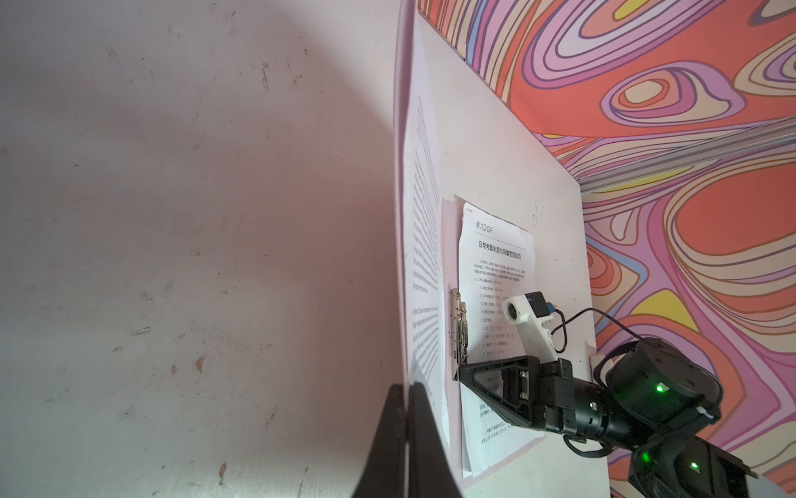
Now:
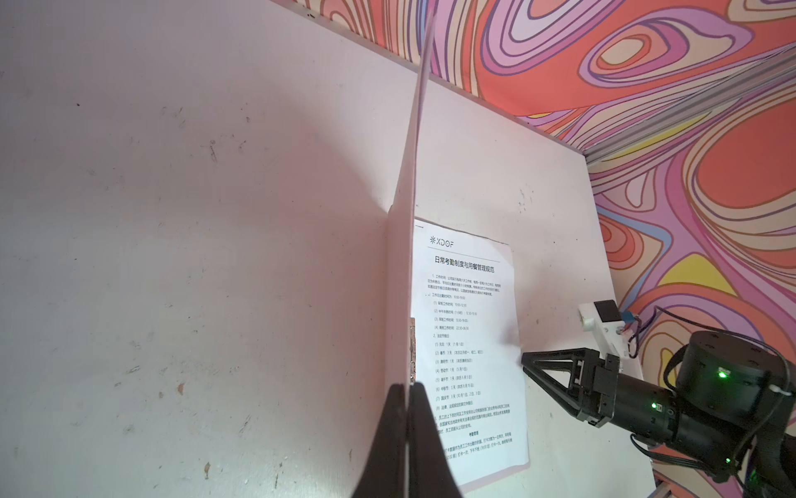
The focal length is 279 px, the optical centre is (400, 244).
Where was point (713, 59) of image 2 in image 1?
[709, 119]
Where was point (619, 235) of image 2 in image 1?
[600, 263]
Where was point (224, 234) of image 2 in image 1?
[268, 179]
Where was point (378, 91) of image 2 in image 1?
[430, 67]
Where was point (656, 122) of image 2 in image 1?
[647, 166]
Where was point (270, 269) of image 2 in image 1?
[314, 232]
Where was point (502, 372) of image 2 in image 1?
hidden
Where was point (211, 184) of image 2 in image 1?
[259, 115]
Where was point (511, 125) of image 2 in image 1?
[531, 139]
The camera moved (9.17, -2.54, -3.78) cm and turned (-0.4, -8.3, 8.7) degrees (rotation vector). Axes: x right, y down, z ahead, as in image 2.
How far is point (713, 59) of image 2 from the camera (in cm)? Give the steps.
In image 1: (709, 119)
Lens distortion: small, but non-square pixels can throw off triangulation
Estimated depth ~ 52.1 cm
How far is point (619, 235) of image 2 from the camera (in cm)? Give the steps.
In image 1: (600, 263)
Lens distortion: small
With the camera's turn undone = (600, 263) rotated by (0.4, 8.3, -8.7) degrees = (669, 226)
Disparity in x = 669 - 619 = 50 px
Pixels from centre = 669 - 400 = 269 px
Depth = (focal length * move right - pixels from centre * move ahead) / disparity = (279 * 9.17 - 269 * (-3.78)) / 50 = (2558.43 - (-1016.82)) / 50 = 3575.25 / 50 = 71.5 cm
